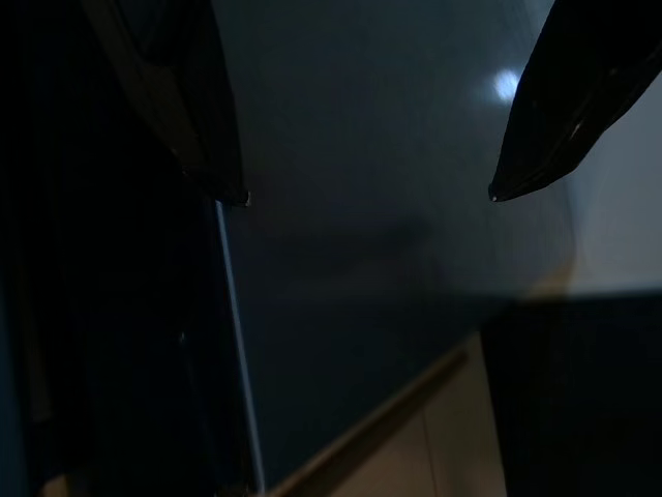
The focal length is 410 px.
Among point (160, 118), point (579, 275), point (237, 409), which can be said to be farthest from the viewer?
point (579, 275)

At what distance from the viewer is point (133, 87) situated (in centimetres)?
6.7

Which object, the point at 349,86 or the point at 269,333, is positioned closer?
the point at 269,333

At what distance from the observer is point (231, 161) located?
0.295ft

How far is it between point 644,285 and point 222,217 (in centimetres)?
89.7

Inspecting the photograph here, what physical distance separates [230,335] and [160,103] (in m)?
0.059

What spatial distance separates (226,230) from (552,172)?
0.077 metres

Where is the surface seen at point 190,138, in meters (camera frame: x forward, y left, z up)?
(0.076, 0.026, 0.021)

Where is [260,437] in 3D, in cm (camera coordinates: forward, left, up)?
(10.6, 1.9, -4.8)

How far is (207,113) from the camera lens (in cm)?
7.6

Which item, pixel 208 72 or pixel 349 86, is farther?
pixel 349 86

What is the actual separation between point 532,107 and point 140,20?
76 mm

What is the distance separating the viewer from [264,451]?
10.7cm

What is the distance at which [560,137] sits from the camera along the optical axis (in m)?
0.080

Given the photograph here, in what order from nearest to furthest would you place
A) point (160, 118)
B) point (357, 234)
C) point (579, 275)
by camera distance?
point (160, 118) → point (357, 234) → point (579, 275)

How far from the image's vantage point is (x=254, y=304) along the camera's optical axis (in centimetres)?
11.2

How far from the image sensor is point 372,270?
0.522 ft

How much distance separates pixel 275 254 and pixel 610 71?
0.086 metres

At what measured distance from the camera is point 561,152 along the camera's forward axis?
0.083 meters

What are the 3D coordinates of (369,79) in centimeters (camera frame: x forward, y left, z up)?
(17.7, -1.6, 7.5)

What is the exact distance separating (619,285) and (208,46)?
915mm

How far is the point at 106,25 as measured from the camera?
0.202ft

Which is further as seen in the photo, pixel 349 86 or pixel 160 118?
pixel 349 86
